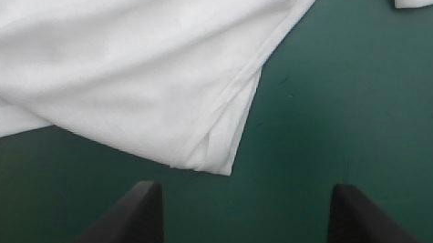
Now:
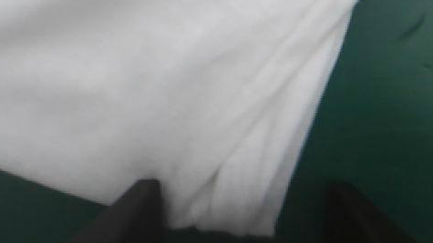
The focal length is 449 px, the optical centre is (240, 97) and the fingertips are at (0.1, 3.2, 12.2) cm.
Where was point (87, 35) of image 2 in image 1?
[153, 76]
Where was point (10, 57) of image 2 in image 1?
[119, 85]
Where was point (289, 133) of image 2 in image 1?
[237, 119]
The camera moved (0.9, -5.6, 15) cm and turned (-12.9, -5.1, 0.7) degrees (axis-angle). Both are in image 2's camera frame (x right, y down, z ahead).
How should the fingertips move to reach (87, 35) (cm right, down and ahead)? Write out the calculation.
Match in image 1: (153, 76)
Lens distortion: small
Corrected for the turn = (153, 76) rotated by (12.9, 5.1, -0.7) degrees = (191, -26)
Disparity in x = 191 - 87 = 104 px
Pixels from centre = 191 - 240 = -49 px
Depth = (focal length · move right - pixels from centre · move ahead) / disparity = (449 · 0.9 - (-49) · 15) / 104 = (404.1 - (-735)) / 104 = 1139.1 / 104 = 11.0 cm
Right of the camera = (x - centre x) · depth / focal length = (87 - 240) · 11.0 / 449 = -3.7 cm
Down from the camera = (y - centre y) · depth / focal length = (35 - 97) · 11.0 / 449 = -1.5 cm
Offset = (right, down, depth) - fingertips = (-3.7, -1.5, 11.0) - (0.1, 3.2, 12.2) = (-3.8, -4.7, -1.2) cm
Between the fingers? no
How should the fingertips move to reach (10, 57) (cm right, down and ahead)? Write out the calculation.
Match in image 1: (119, 85)
Lens distortion: small
Corrected for the turn = (119, 85) rotated by (12.9, 5.1, -0.7) degrees = (157, -16)
Disparity in x = 157 - 10 = 147 px
Pixels from centre = 157 - 240 = -83 px
Depth = (focal length · move right - pixels from centre · move ahead) / disparity = (449 · 0.9 - (-83) · 15) / 147 = (404.1 - (-1245)) / 147 = 1649.1 / 147 = 11.2 cm
Right of the camera = (x - centre x) · depth / focal length = (10 - 240) · 11.2 / 449 = -5.7 cm
Down from the camera = (y - centre y) · depth / focal length = (57 - 97) · 11.2 / 449 = -1.0 cm
Offset = (right, down, depth) - fingertips = (-5.7, -1.0, 11.2) - (0.1, 3.2, 12.2) = (-5.8, -4.2, -1.0) cm
Between the fingers? no
